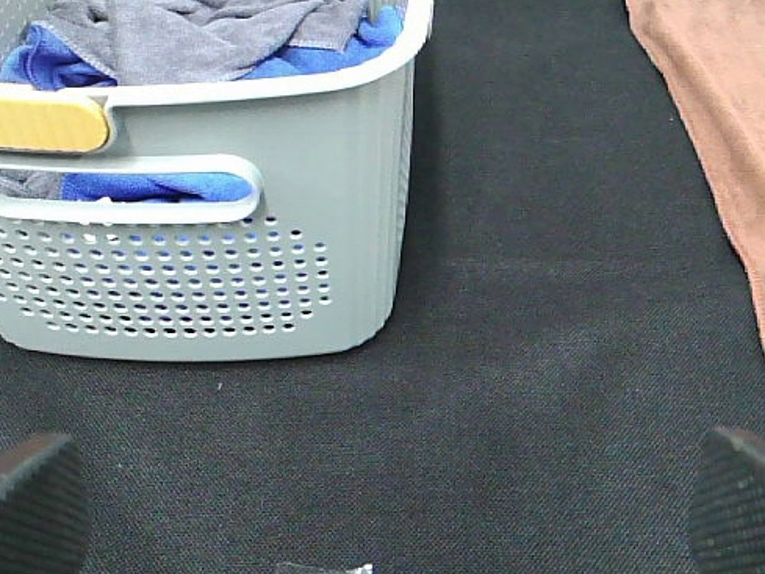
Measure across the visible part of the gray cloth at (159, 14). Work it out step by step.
Physical span ≈ 21.2 cm
Opposite edges: (47, 16), (363, 11)
Span in pixels = √((363 - 47)² + (16 - 11)²) = 316 px
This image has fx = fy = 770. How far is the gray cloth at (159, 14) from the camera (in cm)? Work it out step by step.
Distance from the camera = focal length · physical span / span in pixels = 770 · 21.2 / 316 = 51.7 cm
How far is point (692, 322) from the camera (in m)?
0.452
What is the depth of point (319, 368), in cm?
43.1
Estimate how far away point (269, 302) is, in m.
0.385
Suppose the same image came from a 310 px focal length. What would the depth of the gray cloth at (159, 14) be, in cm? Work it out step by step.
Distance from the camera = focal length · physical span / span in pixels = 310 · 21.2 / 316 = 20.8 cm
